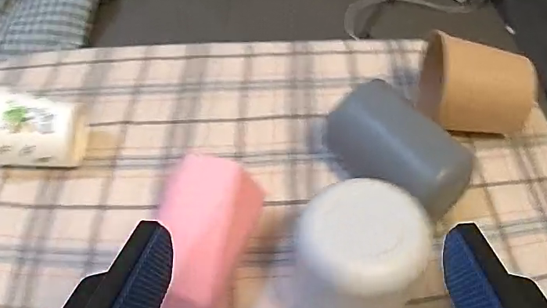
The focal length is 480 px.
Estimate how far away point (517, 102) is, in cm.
38.2
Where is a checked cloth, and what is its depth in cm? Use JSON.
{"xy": [0, 246], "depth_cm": 30.5}
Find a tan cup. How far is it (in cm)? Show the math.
Location: (473, 87)
Opposite edges: (463, 131), (488, 46)
Size in the image = √((488 - 463)² + (131 - 46)²) = 89 px
Actual size ≈ 7.5 cm
Distance from the camera = focal length × actual size / size in the image = 480 × 7.5 / 89 = 40.4 cm
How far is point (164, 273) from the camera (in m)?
0.105
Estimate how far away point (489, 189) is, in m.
0.380
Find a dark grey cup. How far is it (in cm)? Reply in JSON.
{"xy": [378, 136], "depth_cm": 33.7}
